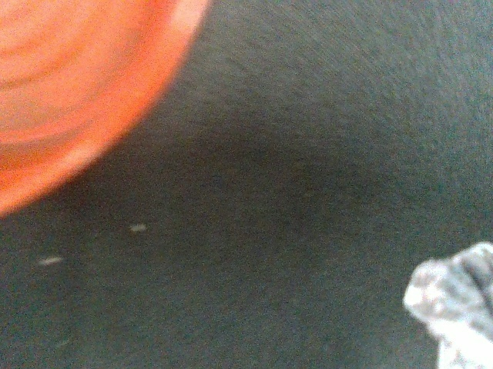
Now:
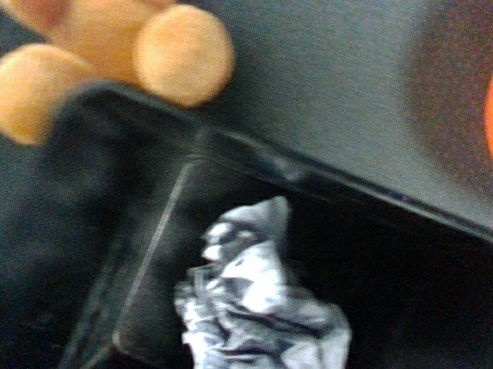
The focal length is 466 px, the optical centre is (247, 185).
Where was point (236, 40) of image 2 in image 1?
out of view
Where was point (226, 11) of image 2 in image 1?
out of view
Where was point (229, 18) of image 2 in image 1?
out of view
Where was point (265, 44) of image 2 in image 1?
out of view
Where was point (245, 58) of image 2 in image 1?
out of view
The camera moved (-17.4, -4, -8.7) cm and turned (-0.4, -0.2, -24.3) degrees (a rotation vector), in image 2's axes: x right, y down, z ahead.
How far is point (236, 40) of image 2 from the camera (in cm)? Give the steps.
Same point in image 1: out of view, so can't triangulate
Estimated depth ≈ 20.7 cm
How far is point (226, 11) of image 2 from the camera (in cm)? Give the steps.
Same point in image 1: out of view, so can't triangulate
Estimated depth ≈ 20.7 cm
